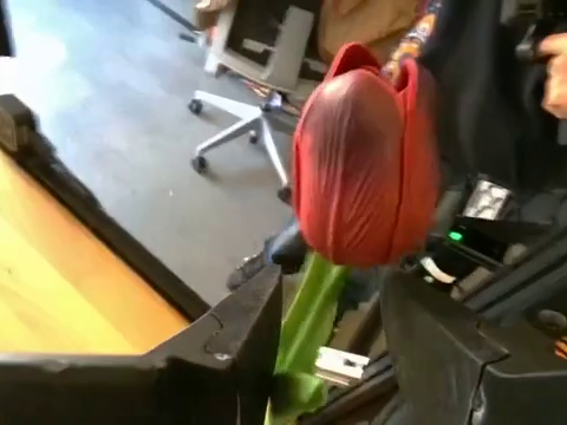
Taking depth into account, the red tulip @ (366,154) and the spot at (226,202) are 69.4 inches apart.
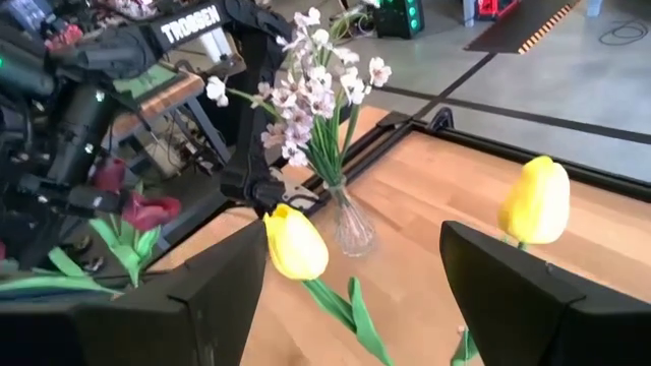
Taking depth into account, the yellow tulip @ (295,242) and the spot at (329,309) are 2.8 inches apart.
